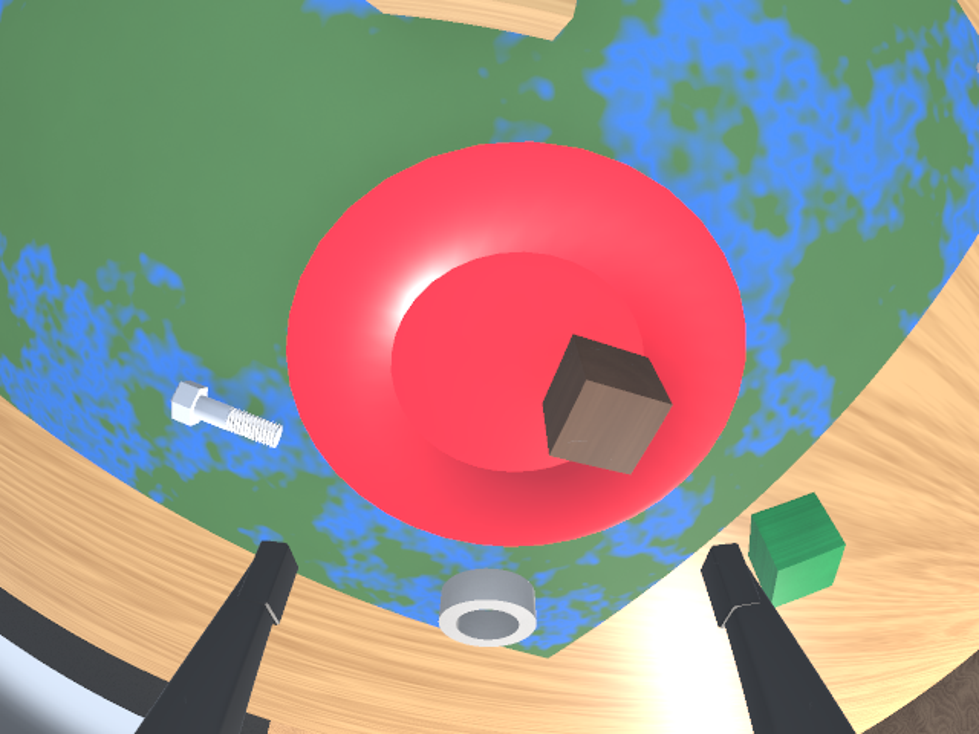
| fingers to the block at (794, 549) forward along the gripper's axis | 5.0 cm |
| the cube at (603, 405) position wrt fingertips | right 3.0 cm, up 1.7 cm, forward 4.4 cm |
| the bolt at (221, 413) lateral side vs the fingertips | left |
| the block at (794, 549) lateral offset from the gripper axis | right 13.6 cm |
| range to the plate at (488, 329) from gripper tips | 7.8 cm |
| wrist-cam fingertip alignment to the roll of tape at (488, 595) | left 0.4 cm, down 10.5 cm |
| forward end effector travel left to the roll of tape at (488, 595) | 6.1 cm |
